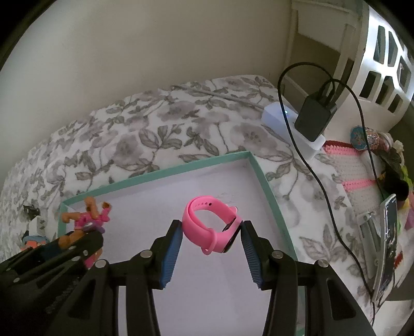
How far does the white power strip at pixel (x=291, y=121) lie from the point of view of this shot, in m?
0.222 metres
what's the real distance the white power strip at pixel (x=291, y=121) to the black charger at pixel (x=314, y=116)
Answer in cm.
5.5 centimetres
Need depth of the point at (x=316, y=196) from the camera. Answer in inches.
7.4 inches
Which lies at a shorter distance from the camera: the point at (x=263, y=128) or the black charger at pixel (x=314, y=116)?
The black charger at pixel (x=314, y=116)
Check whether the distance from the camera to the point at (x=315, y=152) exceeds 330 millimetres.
No
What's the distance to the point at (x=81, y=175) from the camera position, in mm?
220 millimetres
